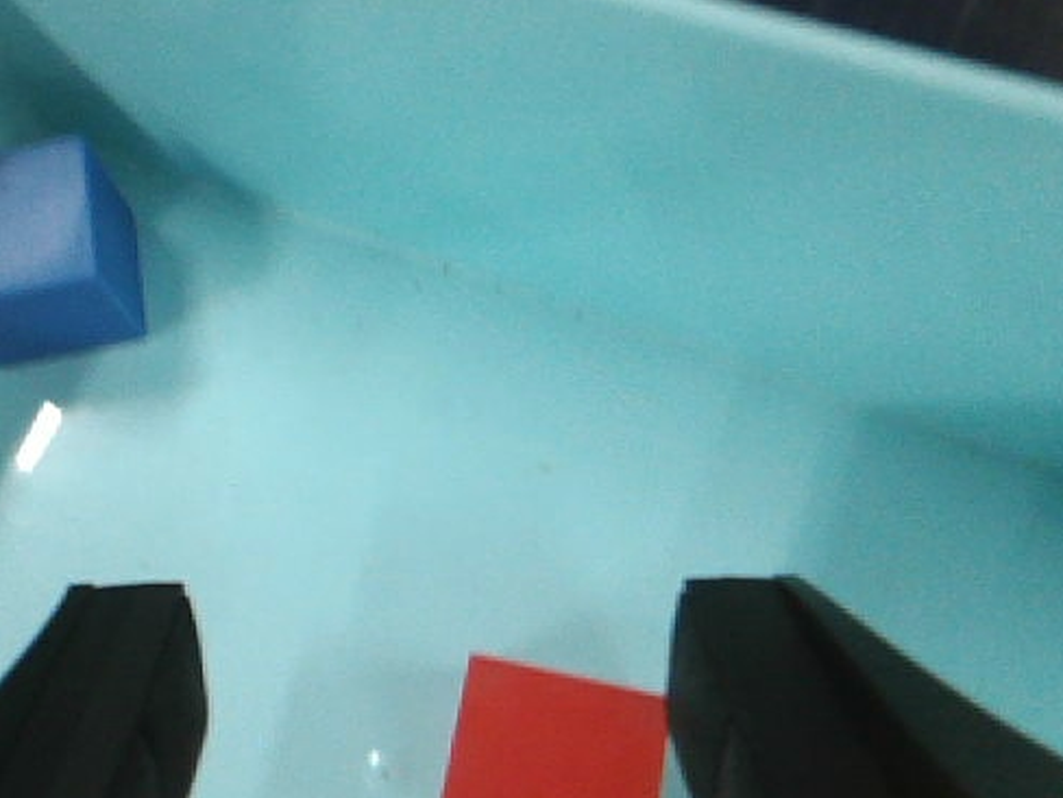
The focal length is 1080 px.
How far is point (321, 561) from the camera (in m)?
0.237
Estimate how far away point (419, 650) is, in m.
0.229
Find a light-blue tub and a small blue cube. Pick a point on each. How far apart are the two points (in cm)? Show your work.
Light-blue tub: pixel (578, 288), depth ≈ 24.5 cm
Small blue cube: pixel (31, 225), depth ≈ 23.0 cm
Gap across the image ≈ 11.9 cm
Depth gap = 24.5 - 23.0 = 1.5 cm
Straight-line distance = √(gap across the image² + depth gap²) = √(11.9² + 1.5²) = 12.0 cm
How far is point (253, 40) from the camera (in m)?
0.209
